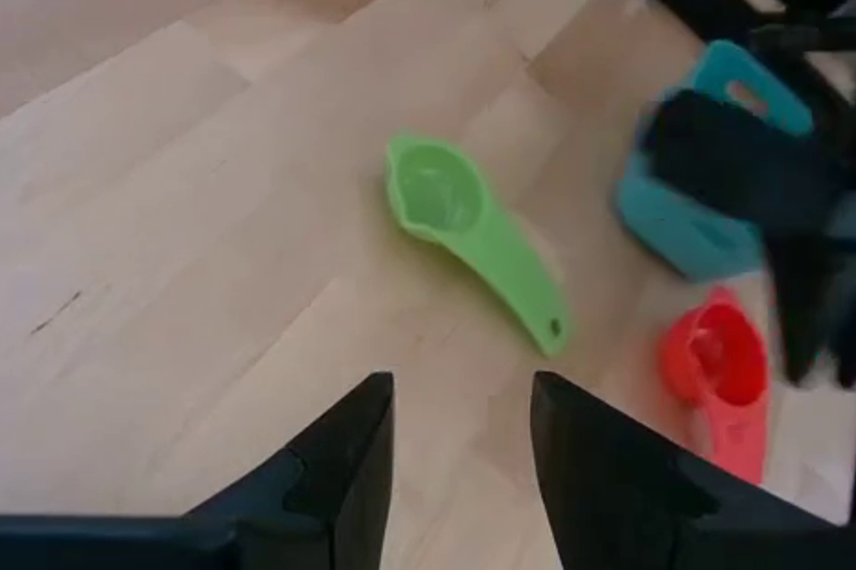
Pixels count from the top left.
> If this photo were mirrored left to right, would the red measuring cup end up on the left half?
yes
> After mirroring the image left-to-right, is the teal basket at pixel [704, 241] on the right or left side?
left
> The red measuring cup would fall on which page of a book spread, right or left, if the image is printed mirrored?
left
